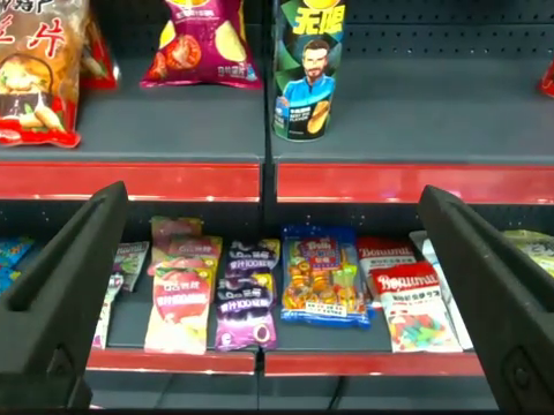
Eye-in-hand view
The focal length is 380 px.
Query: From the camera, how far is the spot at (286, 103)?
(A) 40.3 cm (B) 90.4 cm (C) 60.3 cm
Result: A
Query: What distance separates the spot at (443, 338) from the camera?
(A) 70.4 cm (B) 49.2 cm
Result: A
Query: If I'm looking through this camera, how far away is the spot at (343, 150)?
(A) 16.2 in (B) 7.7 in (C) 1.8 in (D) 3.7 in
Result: A
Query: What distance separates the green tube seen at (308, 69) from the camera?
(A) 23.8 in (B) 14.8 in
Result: B
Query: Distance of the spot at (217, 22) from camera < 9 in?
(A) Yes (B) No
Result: B
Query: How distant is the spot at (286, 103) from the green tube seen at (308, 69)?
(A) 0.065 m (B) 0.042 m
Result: B
